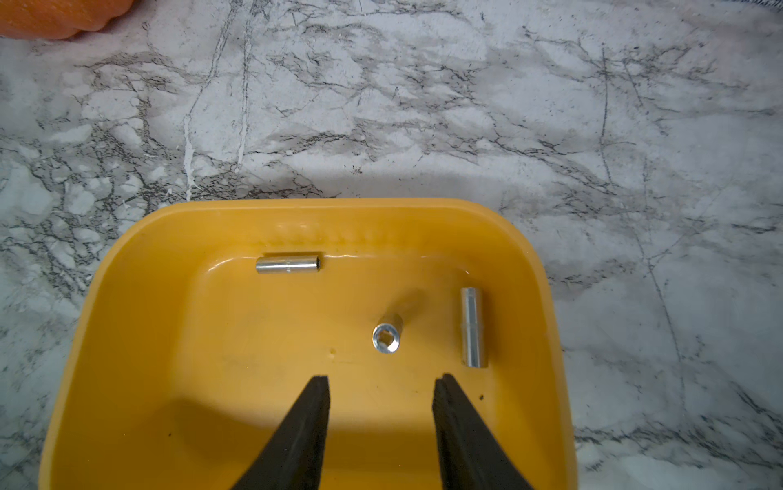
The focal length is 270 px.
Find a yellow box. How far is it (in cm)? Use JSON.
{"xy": [127, 272], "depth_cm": 15.9}
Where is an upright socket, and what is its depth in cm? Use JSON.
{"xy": [389, 333], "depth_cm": 18.5}
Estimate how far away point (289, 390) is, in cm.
19.0
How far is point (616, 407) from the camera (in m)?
0.178
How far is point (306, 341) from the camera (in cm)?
19.7
